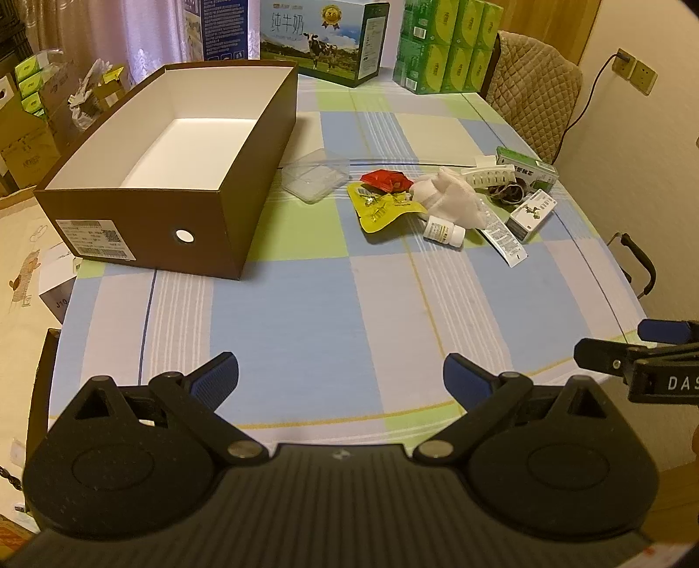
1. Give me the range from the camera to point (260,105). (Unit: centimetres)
49.2 cm
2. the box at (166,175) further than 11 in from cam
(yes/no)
Yes
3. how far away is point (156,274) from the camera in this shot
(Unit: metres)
0.316 m
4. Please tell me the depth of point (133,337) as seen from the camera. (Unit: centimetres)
27.1 cm
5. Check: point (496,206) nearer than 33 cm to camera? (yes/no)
No
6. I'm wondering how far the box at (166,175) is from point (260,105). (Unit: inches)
8.0 in
